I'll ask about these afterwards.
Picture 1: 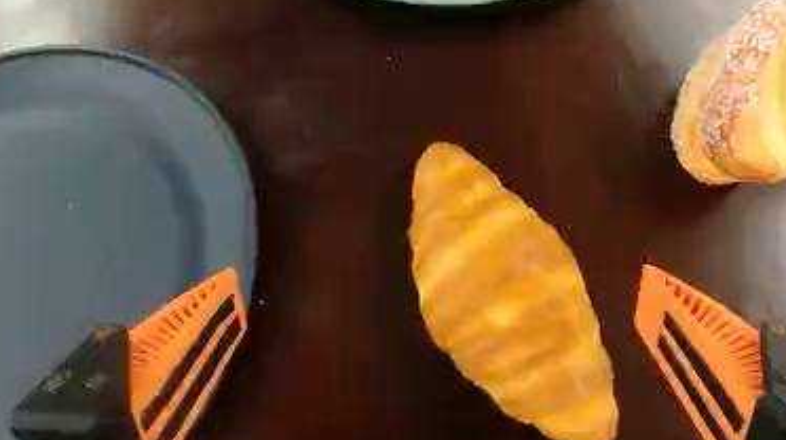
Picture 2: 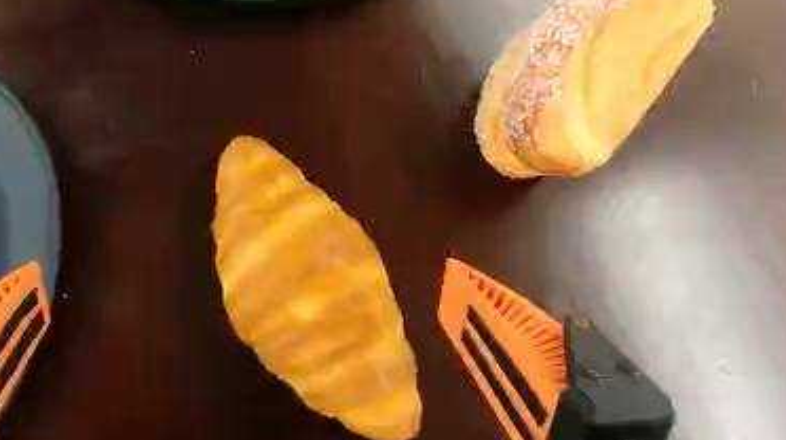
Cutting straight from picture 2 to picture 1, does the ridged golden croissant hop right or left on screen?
right
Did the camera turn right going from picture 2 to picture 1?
no
